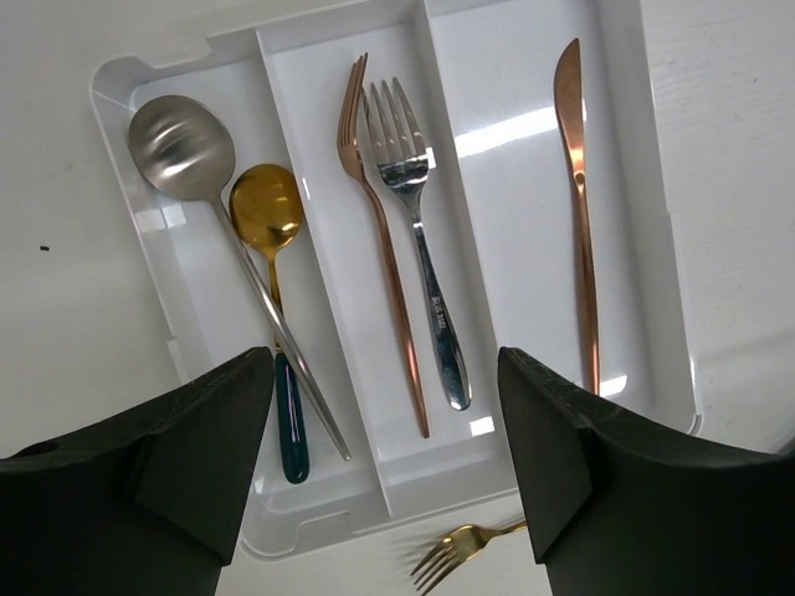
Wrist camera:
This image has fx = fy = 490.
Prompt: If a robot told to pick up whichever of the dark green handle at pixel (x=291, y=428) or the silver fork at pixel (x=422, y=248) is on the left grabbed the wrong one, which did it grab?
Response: The silver fork

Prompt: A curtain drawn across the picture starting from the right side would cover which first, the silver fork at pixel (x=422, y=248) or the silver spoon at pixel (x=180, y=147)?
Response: The silver fork

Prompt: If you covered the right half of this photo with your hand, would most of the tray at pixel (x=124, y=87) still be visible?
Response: Yes

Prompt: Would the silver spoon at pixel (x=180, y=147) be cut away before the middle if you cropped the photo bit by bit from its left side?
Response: Yes

